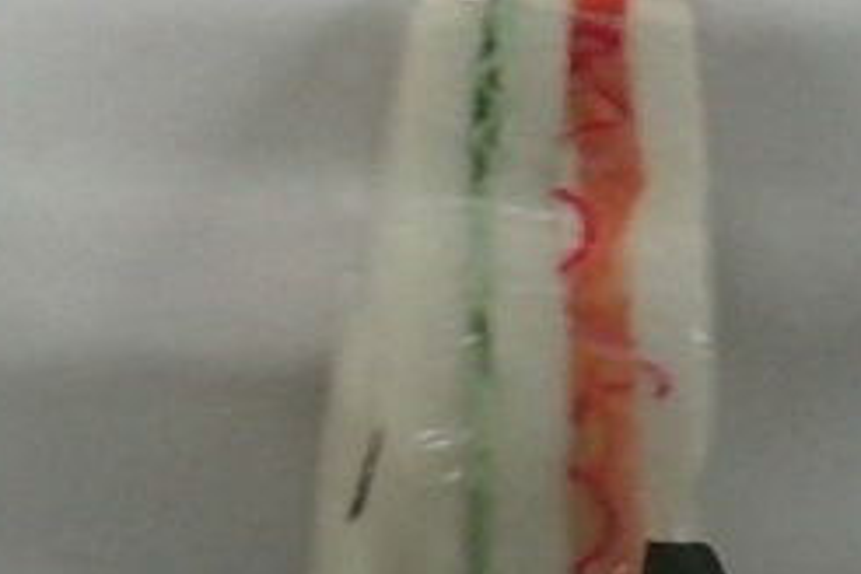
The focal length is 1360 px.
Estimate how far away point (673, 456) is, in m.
0.208
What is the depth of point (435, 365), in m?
0.207
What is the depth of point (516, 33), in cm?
21.3
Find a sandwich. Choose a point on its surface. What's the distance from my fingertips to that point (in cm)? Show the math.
Where the fingertips would meet: pixel (251, 561), depth ≈ 16.3 cm
Sandwich: pixel (526, 390), depth ≈ 20.6 cm
Ahead = object depth - fingertip depth = 20.6 - 16.3 = 4.3 cm
Right of the fingertips ≈ 3.8 cm
Down from the fingertips ≈ -1.3 cm
Total distance = √(ahead² + right² + down²) = √(4.3² + 3.8² + (-1.3)²) = 5.9 cm
